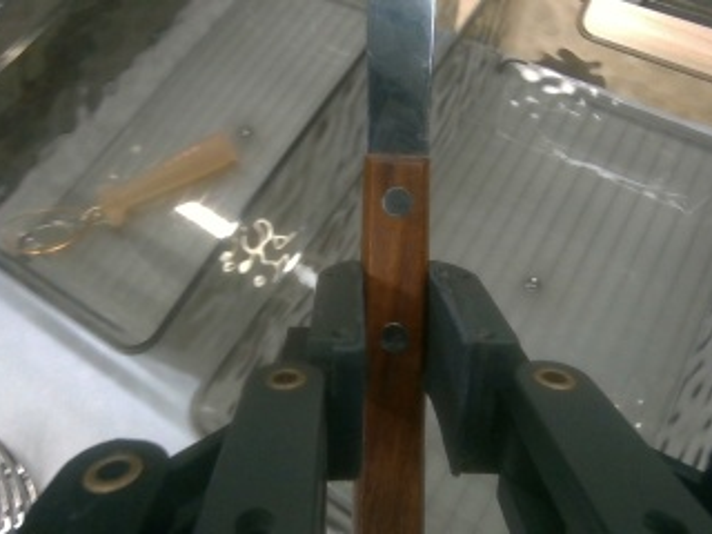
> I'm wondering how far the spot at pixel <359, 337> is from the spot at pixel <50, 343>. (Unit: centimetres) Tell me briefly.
My estimate is 24.0 cm.
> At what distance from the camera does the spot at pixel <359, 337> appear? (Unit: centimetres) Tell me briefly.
7.0 cm or so.
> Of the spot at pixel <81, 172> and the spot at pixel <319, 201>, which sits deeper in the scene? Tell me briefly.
the spot at pixel <81, 172>
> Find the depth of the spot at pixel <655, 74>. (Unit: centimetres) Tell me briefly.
Looks like 25.2 cm.
